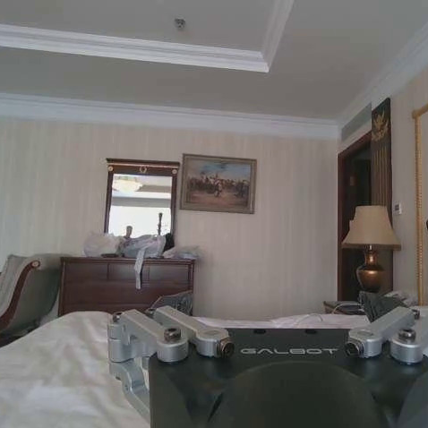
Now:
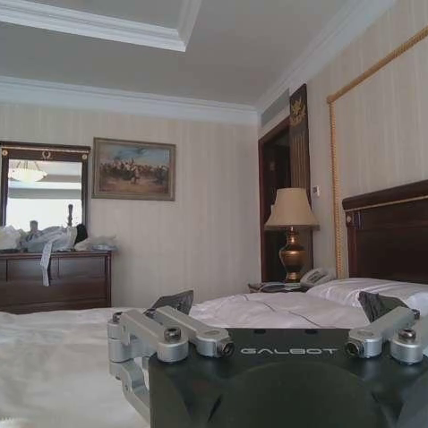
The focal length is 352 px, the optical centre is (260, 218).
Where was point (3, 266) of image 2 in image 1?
[105, 268]
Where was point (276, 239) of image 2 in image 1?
[354, 257]
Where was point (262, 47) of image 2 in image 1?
[345, 63]
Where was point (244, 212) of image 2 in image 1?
[322, 227]
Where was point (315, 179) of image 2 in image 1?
[397, 197]
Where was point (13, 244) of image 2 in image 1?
[113, 250]
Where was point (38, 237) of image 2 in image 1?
[134, 244]
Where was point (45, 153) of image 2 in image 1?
[142, 168]
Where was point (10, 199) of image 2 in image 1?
[113, 207]
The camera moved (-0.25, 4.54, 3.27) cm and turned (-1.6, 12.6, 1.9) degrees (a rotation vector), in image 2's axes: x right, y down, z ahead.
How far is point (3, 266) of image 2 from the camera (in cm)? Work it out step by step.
In image 1: (105, 268)
Lens distortion: small
With the camera's turn undone = (105, 268) rotated by (1.6, -12.6, -1.9) degrees = (4, 271)
Parallax in y = 271 − 266 = 5 px, too small to triangulate
Estimated depth ≈ 272.8 cm
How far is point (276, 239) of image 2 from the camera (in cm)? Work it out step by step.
In image 1: (354, 257)
Lens distortion: small
With the camera's turn undone = (354, 257) rotated by (1.6, -12.6, -1.9) degrees = (275, 244)
Parallax in y = 244 − 239 = 5 px, too small to triangulate
Estimated depth ≈ 394.4 cm
